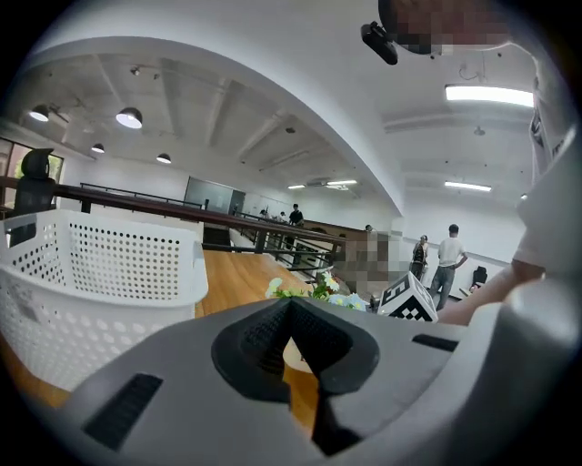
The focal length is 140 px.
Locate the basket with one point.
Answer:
[101, 274]

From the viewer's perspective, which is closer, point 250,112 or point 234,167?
point 250,112

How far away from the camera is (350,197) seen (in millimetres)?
5397

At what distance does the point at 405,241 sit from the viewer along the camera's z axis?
3.826 metres

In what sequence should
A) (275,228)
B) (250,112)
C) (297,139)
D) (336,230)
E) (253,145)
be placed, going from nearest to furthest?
(275,228) → (250,112) → (297,139) → (253,145) → (336,230)

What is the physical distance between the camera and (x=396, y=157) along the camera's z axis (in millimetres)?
2798

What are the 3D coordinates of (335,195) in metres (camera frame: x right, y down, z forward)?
(2.062, -1.586, 5.782)

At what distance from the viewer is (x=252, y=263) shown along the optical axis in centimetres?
76.9

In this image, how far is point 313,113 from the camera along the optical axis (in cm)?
111.1

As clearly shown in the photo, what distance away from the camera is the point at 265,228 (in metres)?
1.067

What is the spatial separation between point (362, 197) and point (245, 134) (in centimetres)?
503.7

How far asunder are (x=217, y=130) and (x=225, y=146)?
1211 mm

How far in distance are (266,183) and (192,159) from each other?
3629 mm

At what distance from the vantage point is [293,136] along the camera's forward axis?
3.618 metres

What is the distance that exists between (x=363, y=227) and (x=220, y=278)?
5477 mm

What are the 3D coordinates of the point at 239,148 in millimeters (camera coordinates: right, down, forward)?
(-2053, -3476, 5117)

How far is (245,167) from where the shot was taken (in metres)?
6.292

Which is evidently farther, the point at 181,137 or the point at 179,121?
the point at 181,137

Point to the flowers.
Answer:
[314, 290]
